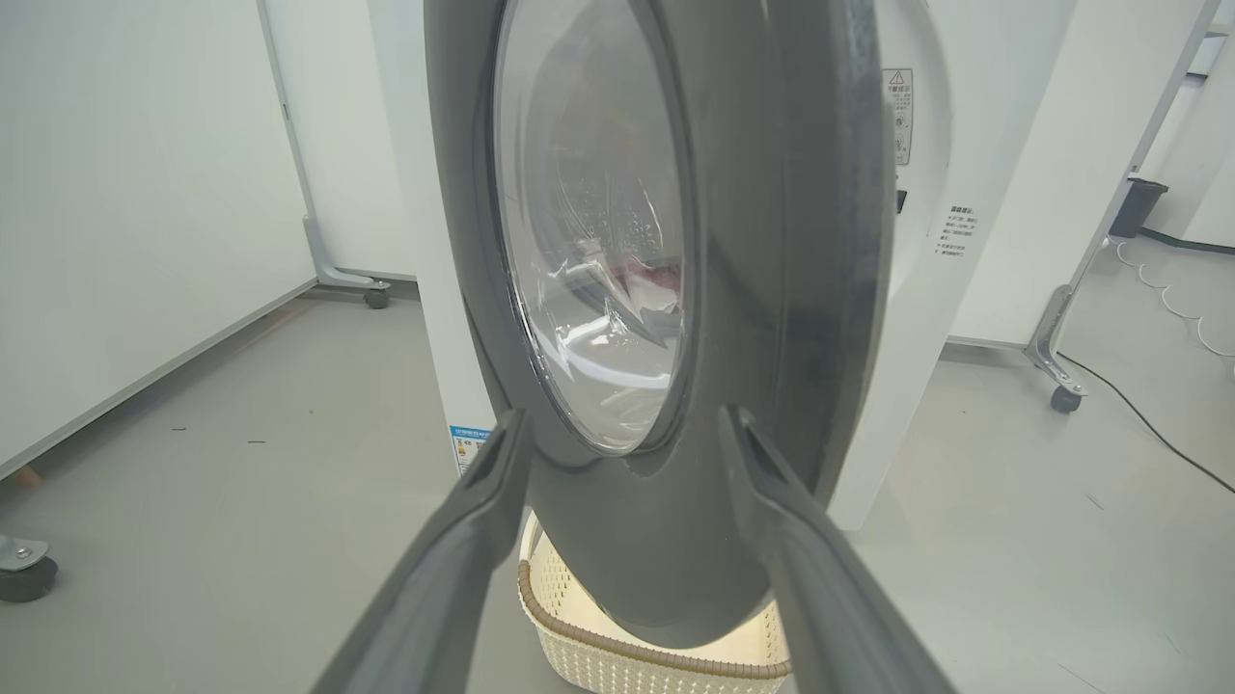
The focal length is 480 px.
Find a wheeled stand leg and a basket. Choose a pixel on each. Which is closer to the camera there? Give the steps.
Wheeled stand leg: pixel (1065, 398), depth ≈ 89.8 cm
Basket: pixel (602, 658), depth ≈ 33.9 cm
Comparison: 33.9 < 89.8
Answer: basket
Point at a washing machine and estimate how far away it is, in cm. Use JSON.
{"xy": [718, 196], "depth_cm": 12.0}
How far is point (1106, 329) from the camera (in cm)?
125.2
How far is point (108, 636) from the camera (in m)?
0.454
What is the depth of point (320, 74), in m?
0.897
